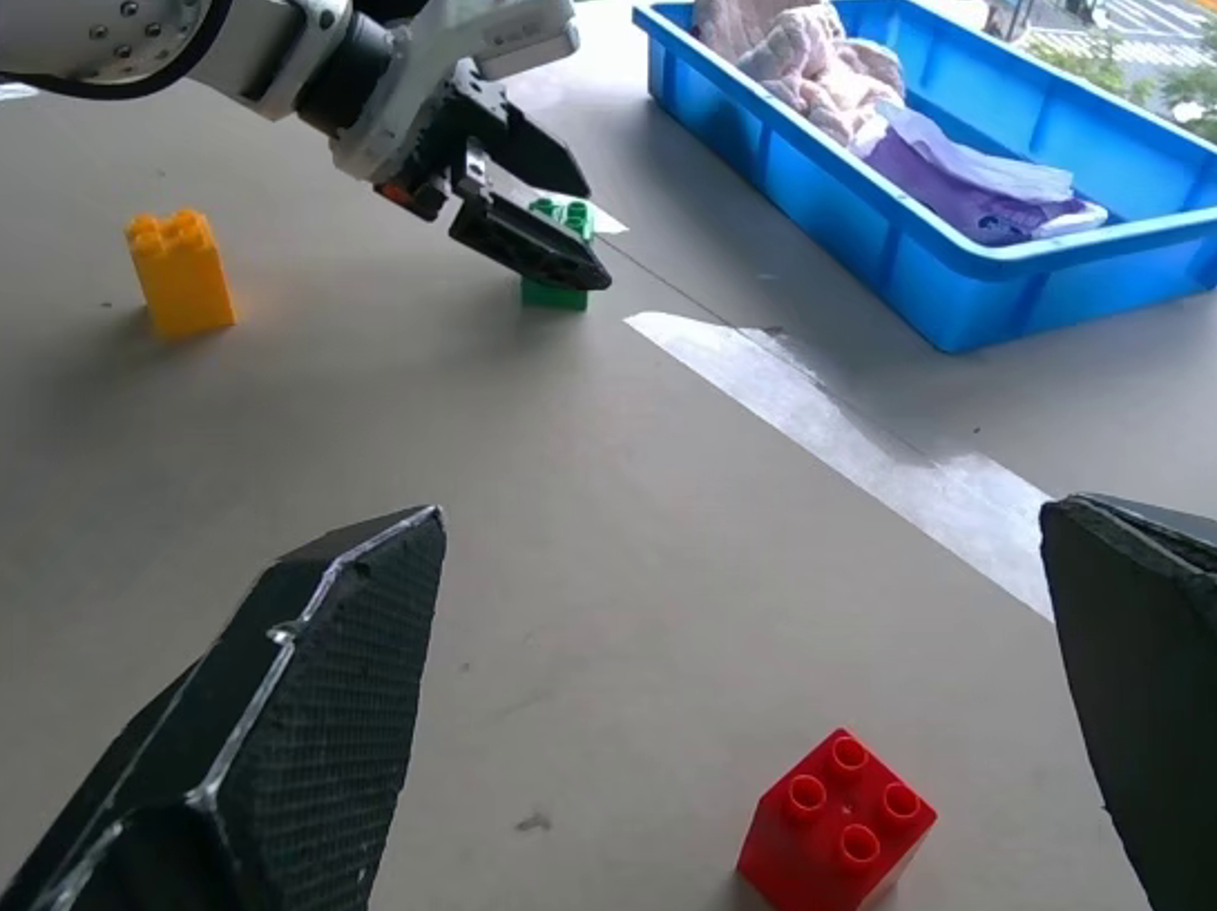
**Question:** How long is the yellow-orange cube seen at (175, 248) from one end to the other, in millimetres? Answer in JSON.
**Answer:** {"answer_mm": 46}

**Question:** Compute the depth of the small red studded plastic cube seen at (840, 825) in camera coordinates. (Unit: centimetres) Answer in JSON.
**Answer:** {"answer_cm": 19.8}

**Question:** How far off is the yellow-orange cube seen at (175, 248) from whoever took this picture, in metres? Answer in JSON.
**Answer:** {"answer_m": 0.342}

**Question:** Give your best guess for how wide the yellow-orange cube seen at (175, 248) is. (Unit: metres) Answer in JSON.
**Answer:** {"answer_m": 0.031}

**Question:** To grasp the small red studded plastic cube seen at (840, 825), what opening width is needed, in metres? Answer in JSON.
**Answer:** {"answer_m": 0.031}

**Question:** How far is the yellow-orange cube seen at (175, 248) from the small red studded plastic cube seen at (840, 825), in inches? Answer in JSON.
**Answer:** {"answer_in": 12.5}

